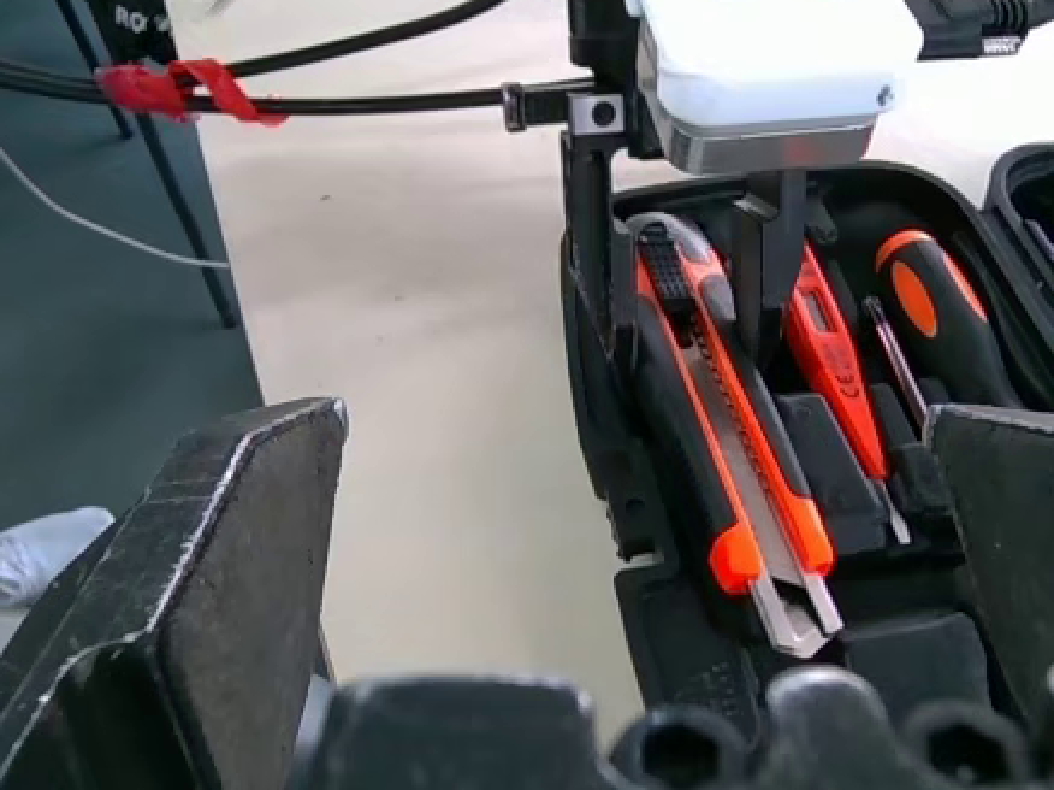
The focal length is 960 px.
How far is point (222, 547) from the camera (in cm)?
6.8
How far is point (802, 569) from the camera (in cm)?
23.2
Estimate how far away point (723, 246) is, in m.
0.30
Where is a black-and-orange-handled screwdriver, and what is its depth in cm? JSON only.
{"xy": [937, 309], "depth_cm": 27.7}
